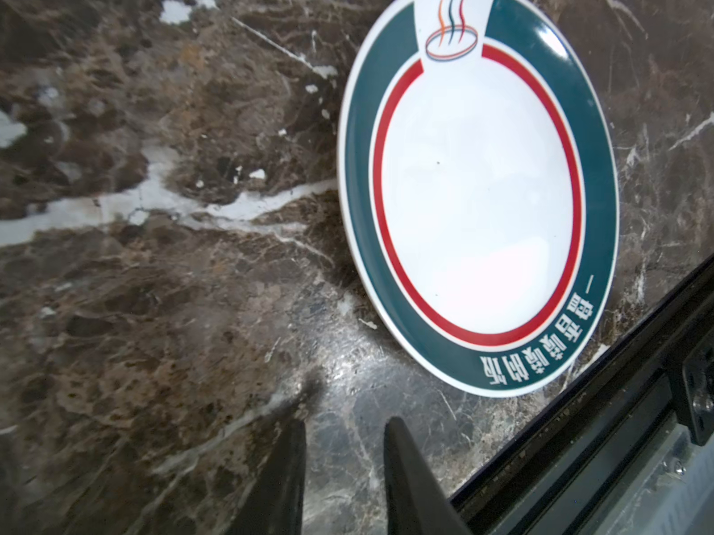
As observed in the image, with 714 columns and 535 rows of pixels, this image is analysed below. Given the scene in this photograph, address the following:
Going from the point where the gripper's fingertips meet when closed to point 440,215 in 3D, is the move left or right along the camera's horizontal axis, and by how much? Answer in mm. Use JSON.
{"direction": "right", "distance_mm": 45}

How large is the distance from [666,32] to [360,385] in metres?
0.370

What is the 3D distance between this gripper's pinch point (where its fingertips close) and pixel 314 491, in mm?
44

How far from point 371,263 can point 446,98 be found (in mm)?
91

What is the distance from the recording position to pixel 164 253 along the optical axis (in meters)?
0.099

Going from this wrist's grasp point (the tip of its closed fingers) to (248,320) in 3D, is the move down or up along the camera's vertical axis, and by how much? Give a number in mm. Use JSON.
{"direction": "up", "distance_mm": 32}

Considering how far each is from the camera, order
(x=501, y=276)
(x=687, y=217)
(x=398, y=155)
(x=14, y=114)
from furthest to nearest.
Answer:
(x=687, y=217) → (x=501, y=276) → (x=398, y=155) → (x=14, y=114)

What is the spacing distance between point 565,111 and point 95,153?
22.6 cm

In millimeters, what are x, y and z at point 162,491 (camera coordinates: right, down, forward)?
(-65, 69, 97)

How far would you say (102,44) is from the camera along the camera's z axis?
9.2cm

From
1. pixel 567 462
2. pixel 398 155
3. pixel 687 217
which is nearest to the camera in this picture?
pixel 398 155

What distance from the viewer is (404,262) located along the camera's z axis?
0.440 ft

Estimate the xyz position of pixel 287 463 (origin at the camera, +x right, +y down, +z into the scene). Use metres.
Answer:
(-0.017, 0.045, 0.073)

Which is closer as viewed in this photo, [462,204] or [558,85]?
[462,204]

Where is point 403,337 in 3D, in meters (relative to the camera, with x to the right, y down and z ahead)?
(0.017, 0.025, 0.115)

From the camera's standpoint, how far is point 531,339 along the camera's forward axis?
0.160 metres

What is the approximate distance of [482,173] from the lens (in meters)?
0.158

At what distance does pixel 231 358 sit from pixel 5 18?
0.383 feet

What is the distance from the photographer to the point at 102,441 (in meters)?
0.090

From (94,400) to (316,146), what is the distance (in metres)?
0.113

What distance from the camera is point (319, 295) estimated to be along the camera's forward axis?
0.123 meters

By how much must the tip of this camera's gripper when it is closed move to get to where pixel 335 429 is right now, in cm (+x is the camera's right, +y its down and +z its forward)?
(-0.4, 1.2, 3.0)

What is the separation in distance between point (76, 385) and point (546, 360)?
19.5cm

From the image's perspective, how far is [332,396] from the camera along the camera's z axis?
12.4 cm

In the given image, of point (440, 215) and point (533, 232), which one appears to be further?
point (533, 232)

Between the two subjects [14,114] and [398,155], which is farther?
[398,155]

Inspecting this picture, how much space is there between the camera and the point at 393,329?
113 millimetres
